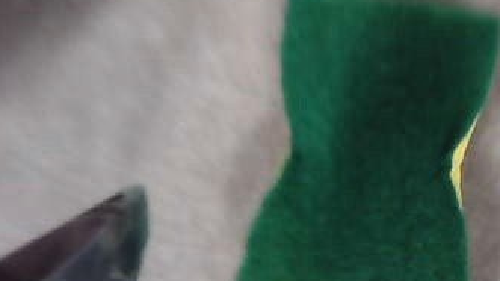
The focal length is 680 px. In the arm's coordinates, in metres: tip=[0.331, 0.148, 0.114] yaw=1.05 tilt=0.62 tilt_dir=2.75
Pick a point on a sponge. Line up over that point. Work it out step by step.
Sponge: at (372, 166)
Spot straight below the gripper: (362, 216)
Gap right in the image ≈ 0.003 m
Gap up in the image ≈ 0.013 m
Image right, in the arm's axes = (cos(yaw), sin(yaw)) = (cos(1.05), sin(1.05)) = (0.498, 0.867)
Image up, in the arm's axes = (-sin(yaw), cos(yaw)) = (-0.867, 0.498)
Move = gap right * image right + gap up * image up = 0.003 * (0.498, 0.867) + 0.013 * (-0.867, 0.498) = (-0.010, 0.009) m
Target = tip + move = (0.331, 0.148) + (-0.010, 0.009) = (0.321, 0.157) m
Distance to move = sqrt((-0.010)^2 + 0.009^2) = 0.013 m
Lined up to begin with (within 0.02 m)? 0.013 < 0.02, so yes
